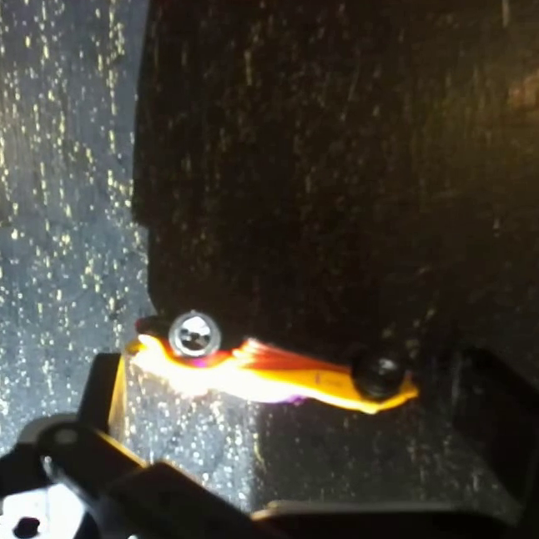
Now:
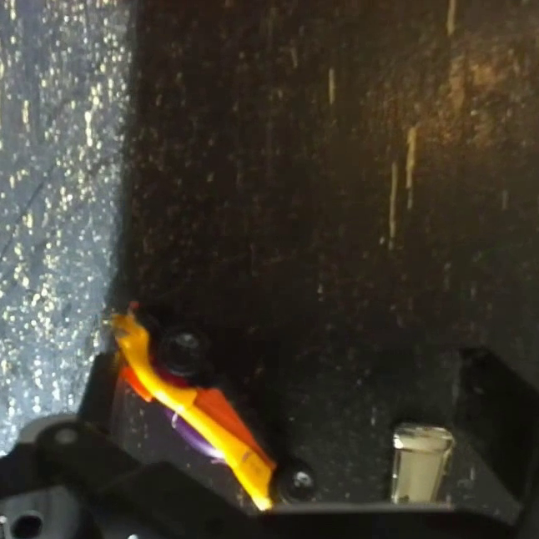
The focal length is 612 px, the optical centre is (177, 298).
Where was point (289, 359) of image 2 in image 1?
[463, 300]
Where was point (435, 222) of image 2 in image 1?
out of view
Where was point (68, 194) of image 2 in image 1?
[227, 135]
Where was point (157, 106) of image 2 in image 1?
[318, 39]
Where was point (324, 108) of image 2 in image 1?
[497, 30]
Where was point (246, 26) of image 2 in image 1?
out of view
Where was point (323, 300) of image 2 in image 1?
[499, 236]
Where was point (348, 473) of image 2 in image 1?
hidden
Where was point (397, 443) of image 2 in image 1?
out of view
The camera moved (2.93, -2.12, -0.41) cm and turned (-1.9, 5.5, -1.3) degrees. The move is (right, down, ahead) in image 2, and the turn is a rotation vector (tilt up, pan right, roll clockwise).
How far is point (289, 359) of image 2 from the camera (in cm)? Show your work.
Same point in image 1: (463, 300)
Lens distortion: small
Corrected for the turn = (463, 300) rotated by (1.9, -5.5, 1.3) degrees = (394, 286)
Disparity in x = 394 - 289 = 105 px
Pixels from centre = 394 - 177 = 217 px
Depth = (focal length * move right - pixels from centre * move ahead) / disparity = (612 * 2.93 - 217 * (-0.41)) / 105 = (1793.16 - (-88.97)) / 105 = 1882.13 / 105 = 17.9 cm
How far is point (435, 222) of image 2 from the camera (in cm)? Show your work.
Same point in image 1: out of view, so can't triangulate
Estimated depth ~ 17.6 cm
